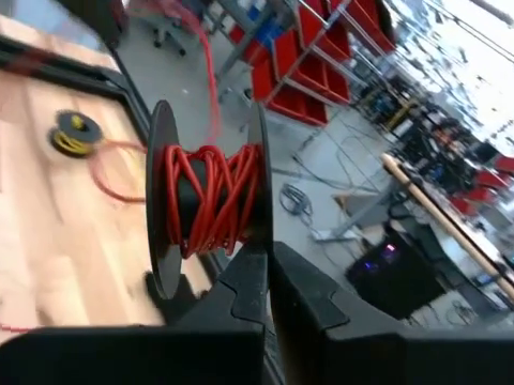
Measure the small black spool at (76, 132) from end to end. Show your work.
Real span ≈ 6.5 cm
Endpoints: (65, 155), (85, 116)
Span in the image = √((85 - 65)² + (155 - 116)²) = 44 px
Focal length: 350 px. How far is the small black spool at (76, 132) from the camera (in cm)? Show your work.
Depth = focal length × real span / span in the image = 350 × 6.5 / 44 = 51.7 cm
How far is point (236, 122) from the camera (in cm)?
319.4
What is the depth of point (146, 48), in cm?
311.6
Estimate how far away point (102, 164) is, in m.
0.53
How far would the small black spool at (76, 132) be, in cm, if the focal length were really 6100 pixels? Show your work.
Depth = focal length × real span / span in the image = 6100 × 6.5 / 44 = 901.1 cm
